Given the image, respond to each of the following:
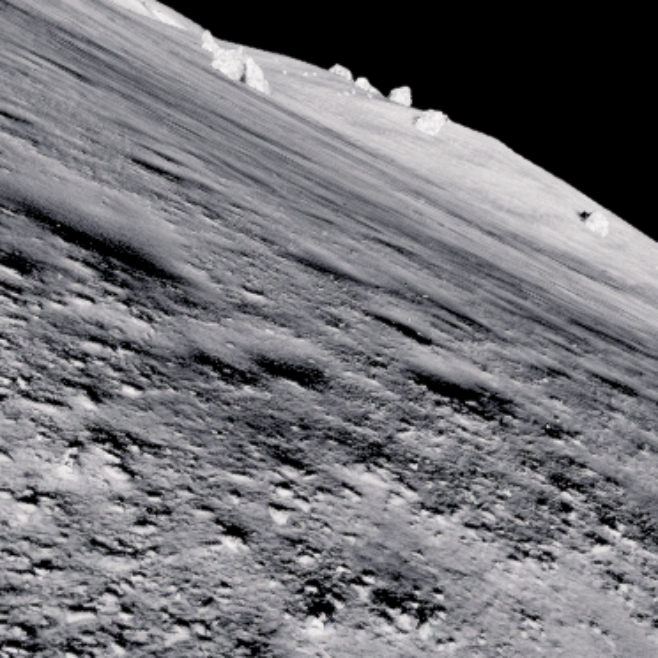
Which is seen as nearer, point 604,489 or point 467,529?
point 467,529

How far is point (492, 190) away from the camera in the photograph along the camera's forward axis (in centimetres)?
6257

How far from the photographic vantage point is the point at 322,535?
1809mm

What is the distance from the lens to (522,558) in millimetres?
2184

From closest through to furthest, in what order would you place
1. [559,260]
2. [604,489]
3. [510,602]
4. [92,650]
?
[92,650]
[510,602]
[604,489]
[559,260]

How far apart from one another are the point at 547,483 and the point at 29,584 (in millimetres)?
2603

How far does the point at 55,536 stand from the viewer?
140cm

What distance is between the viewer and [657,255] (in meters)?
71.3

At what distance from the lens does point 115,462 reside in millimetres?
1738

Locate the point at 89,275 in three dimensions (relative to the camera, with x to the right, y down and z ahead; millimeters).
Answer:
(-1164, -250, 2963)

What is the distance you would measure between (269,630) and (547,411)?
357cm

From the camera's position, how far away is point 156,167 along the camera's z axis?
20.9 ft

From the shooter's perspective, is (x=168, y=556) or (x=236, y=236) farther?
(x=236, y=236)

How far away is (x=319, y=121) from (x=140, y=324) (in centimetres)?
5565

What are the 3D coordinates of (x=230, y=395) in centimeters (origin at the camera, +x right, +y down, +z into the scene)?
(-40, 29, 243)

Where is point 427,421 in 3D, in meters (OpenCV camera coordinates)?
(0.56, 0.53, 3.10)

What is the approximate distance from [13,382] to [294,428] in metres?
1.02

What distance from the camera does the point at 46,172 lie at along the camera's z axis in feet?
14.1

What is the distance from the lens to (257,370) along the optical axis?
9.09ft

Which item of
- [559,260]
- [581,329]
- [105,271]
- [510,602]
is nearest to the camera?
[510,602]

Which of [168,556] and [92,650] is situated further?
[168,556]

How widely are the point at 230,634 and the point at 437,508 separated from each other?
117 centimetres

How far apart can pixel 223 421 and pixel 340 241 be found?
17.8 ft
